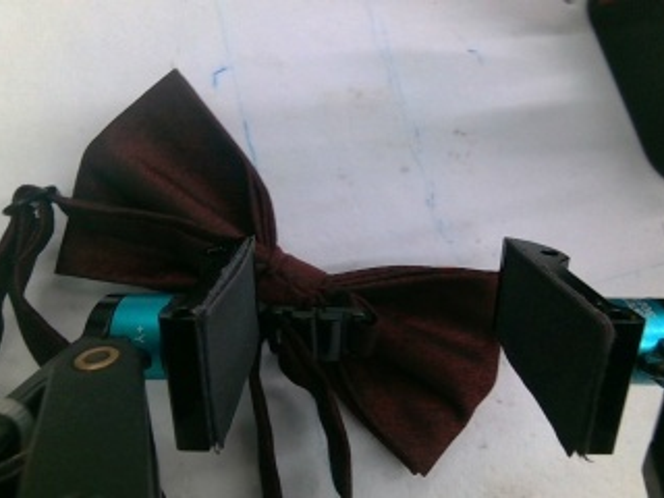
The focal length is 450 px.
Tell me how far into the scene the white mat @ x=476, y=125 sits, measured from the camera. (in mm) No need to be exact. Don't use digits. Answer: one hundred fifty-nine millimetres
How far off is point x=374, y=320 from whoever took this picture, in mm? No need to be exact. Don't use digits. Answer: ninety-one millimetres
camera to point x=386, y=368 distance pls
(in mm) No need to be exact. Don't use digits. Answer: one hundred twenty-one millimetres
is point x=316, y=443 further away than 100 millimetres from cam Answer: yes
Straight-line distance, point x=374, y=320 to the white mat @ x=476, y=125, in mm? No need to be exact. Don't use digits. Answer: one hundred millimetres
